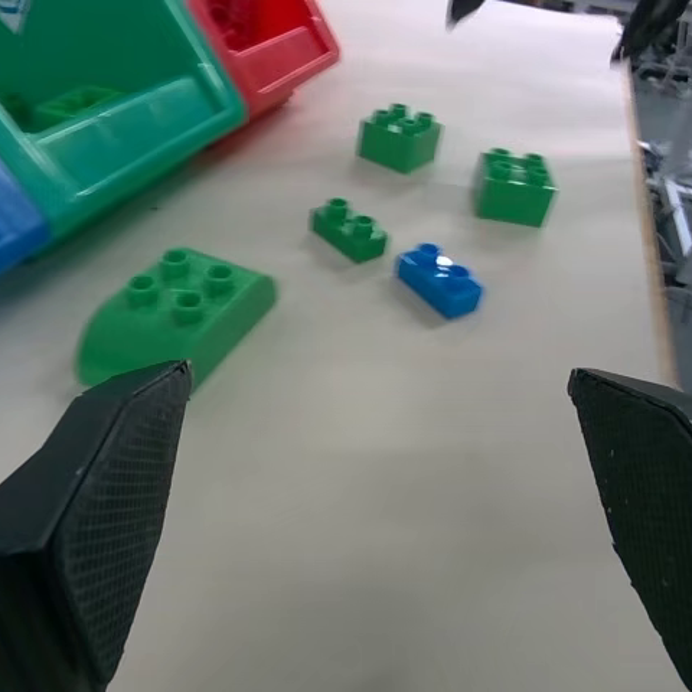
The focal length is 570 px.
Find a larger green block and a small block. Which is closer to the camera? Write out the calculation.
Larger green block: at (192, 306), depth ≈ 16.1 cm
Small block: at (446, 284), depth ≈ 19.7 cm
Compare the depths: 16.1 < 19.7
Closer: larger green block
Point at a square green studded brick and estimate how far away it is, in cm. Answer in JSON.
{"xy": [512, 186], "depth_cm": 24.8}
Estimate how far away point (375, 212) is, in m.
0.252
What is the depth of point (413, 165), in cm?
28.6
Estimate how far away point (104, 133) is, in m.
0.190
